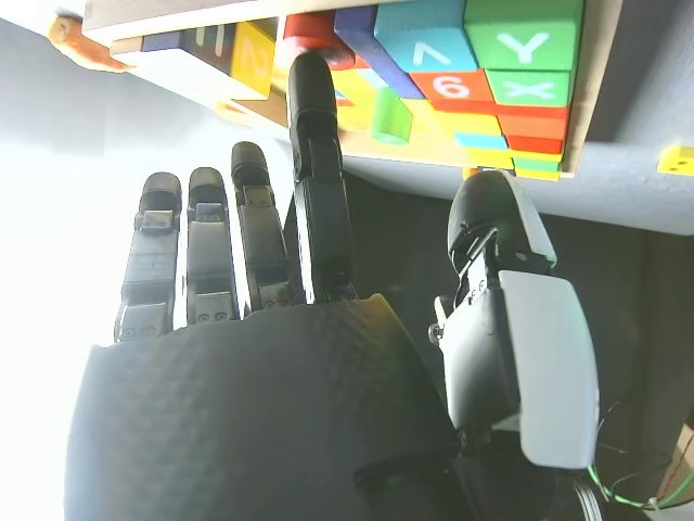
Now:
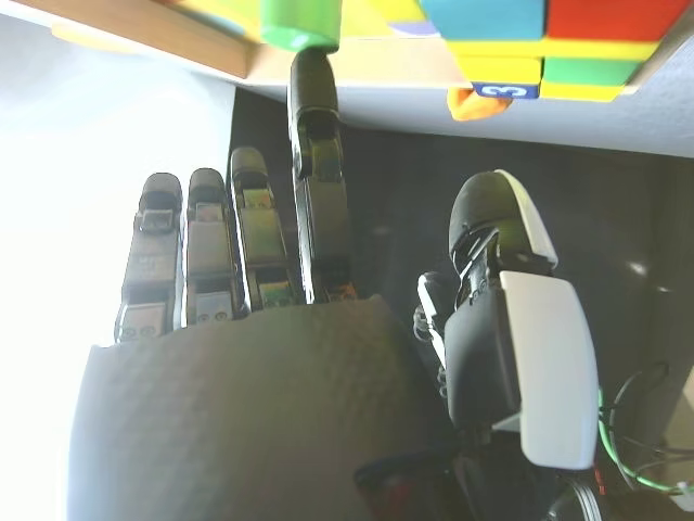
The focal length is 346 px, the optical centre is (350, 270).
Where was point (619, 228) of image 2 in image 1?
[608, 289]
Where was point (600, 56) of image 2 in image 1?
[537, 158]
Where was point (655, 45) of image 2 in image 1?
[558, 155]
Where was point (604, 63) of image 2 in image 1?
[540, 161]
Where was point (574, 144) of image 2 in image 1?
[567, 217]
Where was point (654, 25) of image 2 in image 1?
[552, 148]
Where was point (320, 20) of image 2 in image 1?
[402, 131]
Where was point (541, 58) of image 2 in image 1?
[510, 156]
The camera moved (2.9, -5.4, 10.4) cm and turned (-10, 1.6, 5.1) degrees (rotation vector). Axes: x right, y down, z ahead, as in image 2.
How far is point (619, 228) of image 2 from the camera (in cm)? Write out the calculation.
Same point in image 1: (608, 289)
Lens distortion: too large to triangulate
Depth by eye ≈ 58.8 cm
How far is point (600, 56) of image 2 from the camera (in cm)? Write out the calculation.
Same point in image 1: (537, 158)
Lens distortion: too large to triangulate
Depth by eye ≈ 10.2 cm
